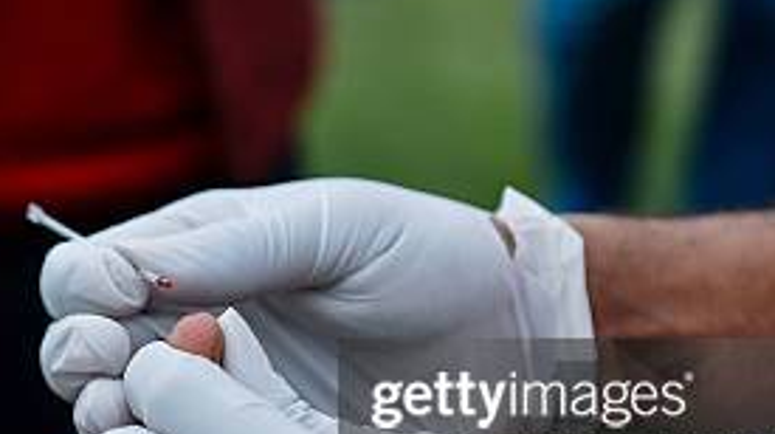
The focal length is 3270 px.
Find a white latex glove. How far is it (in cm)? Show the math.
Pixel: (311, 283)
Edges: (46, 305), (581, 260)
Size in pixels = sqrt((581 - 46)**2 + (305 - 260)**2) = 537 px
True size ~ 19.5 cm
Distance = focal length * true size / size in pixels = 3270 * 19.5 / 537 = 118.7 cm
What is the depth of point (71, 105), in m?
1.43
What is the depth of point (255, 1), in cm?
145.3
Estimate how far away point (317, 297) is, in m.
1.19
